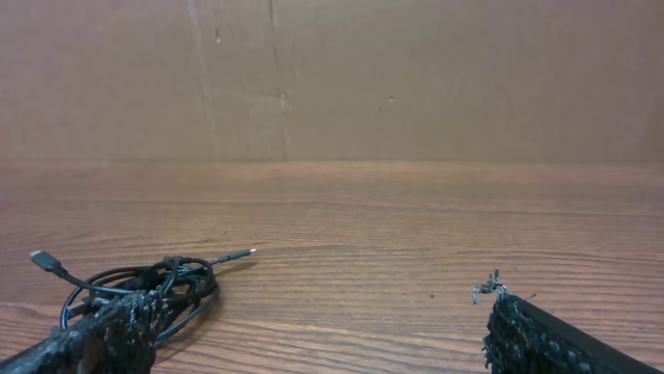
> What is the Euclidean distance between the spot at pixel column 538, row 206 and the spot at pixel column 271, row 98, in cm?
Roughly 45 cm
> Let me know whether the spot at pixel column 566, row 304 is farther from the camera than 50 cm. Return a boolean.
False
> I want to know how far the spot at pixel column 423, row 304 is from the camera. In cm, please.
Roughly 31 cm
> What's the depth to the spot at pixel column 92, row 257, in cm?
Roughly 41 cm
> Check if the spot at pixel column 538, row 206 is closer to camera than the spot at pixel column 70, row 55. Return a boolean.
True
> The spot at pixel column 566, row 311 is how far from the spot at pixel column 423, row 304, in cm?
Roughly 13 cm
> Can you tell how much farther the camera is from the spot at pixel column 271, row 98 than from the spot at pixel column 566, row 311, in cm?
Roughly 30 cm
